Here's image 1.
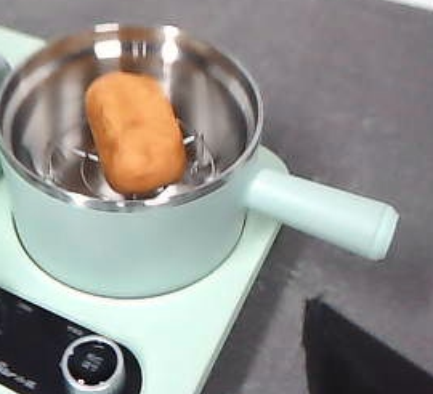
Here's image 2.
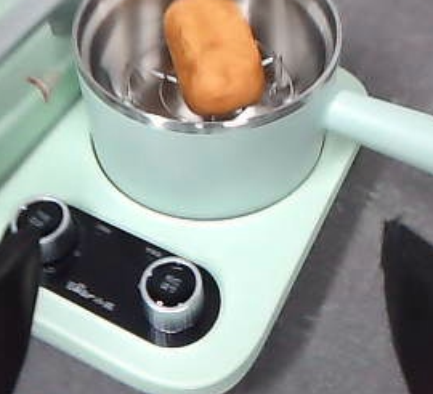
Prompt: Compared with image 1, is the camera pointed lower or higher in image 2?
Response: Lower.

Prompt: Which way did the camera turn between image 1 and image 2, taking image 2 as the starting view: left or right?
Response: Right.

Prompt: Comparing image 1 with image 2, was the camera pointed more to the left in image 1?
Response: No.

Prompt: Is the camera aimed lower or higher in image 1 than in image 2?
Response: Higher.

